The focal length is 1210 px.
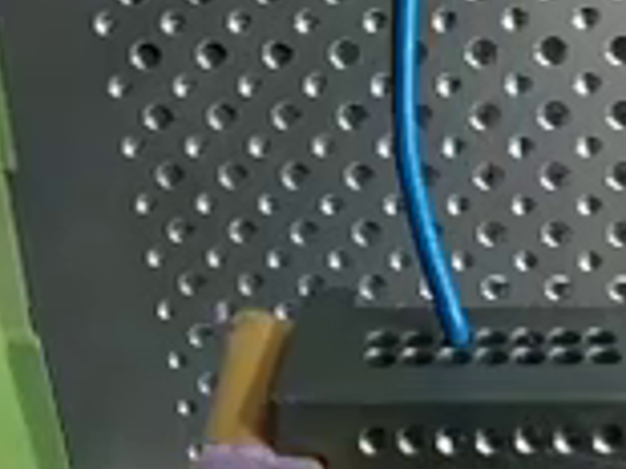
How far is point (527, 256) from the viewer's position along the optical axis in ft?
1.20

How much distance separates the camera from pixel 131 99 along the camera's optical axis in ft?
1.18

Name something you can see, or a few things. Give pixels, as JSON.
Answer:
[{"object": "connector", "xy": [482, 406]}]

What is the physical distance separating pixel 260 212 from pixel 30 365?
0.10m

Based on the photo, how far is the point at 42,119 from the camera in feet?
1.21

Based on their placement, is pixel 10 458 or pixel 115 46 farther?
pixel 10 458

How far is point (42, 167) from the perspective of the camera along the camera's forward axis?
0.38 m

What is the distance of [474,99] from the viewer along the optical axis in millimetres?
339

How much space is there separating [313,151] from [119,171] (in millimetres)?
59

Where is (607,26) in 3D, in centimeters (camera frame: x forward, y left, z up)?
(31.6, -7.8, 5.6)

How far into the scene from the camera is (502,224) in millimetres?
355

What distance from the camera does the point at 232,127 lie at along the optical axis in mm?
361

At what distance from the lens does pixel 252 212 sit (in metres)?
0.38

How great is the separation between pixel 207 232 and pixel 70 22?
0.08 m

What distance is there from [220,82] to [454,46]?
0.07 meters

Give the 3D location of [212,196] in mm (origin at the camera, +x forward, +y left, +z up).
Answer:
(379, 30, 12)
